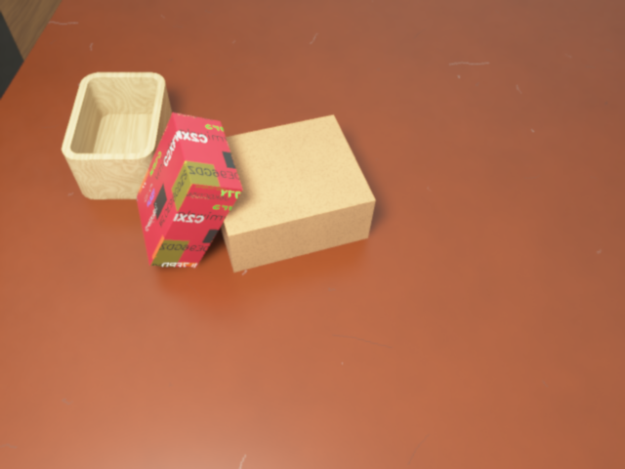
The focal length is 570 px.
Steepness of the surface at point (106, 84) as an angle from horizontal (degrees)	90°
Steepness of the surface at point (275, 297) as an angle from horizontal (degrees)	0°
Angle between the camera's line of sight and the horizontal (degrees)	55°
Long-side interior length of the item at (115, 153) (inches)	3.2 in
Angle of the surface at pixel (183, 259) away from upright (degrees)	0°
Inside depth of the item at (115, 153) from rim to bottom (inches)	1.5 in
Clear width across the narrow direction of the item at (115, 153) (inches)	2.1 in
